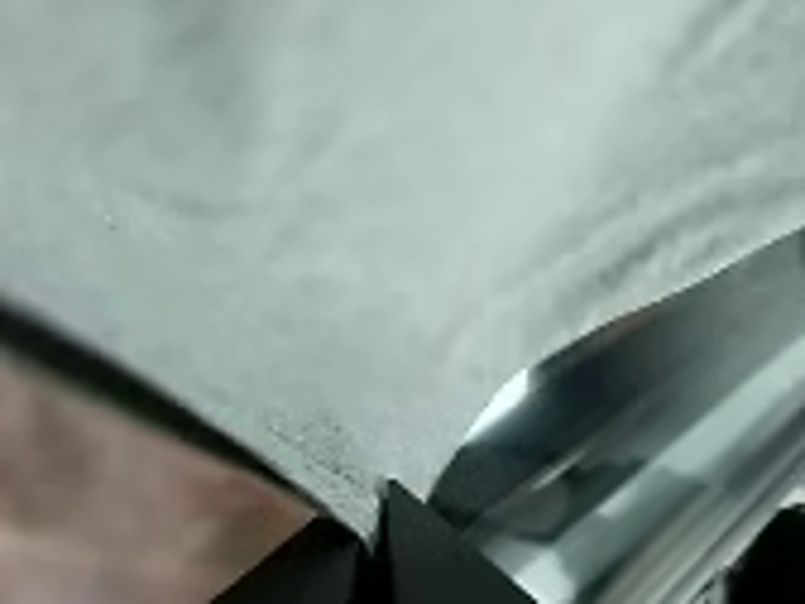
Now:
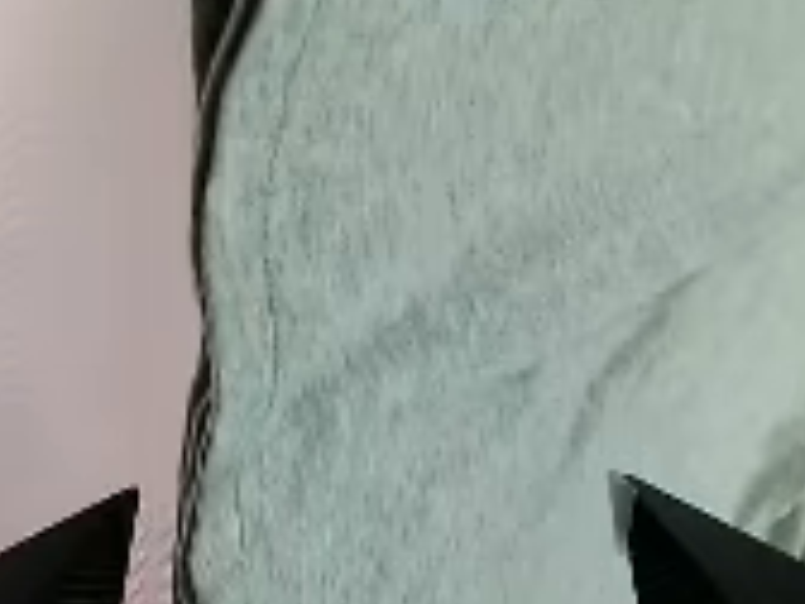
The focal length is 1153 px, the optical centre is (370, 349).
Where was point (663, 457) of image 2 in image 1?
[498, 104]
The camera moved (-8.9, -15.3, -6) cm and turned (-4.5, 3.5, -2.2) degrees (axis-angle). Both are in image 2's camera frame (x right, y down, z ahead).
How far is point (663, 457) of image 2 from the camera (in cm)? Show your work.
In image 1: (498, 104)
Lens distortion: small
Without the rotation = (498, 104) rotated by (4.5, -3.5, 2.2) degrees = (440, 13)
Shift in y = 13 - 457 = -444 px
Pixels from centre = 13 - 349 = -336 px
Depth = (focal length * move down - pixels from centre * move ahead) / shift = (1153 * (-15.3) - (-336) * (-6)) / (-444) = (-17640.9 - 2016) / (-444) = -19656.9 / (-444) = 44.3 cm
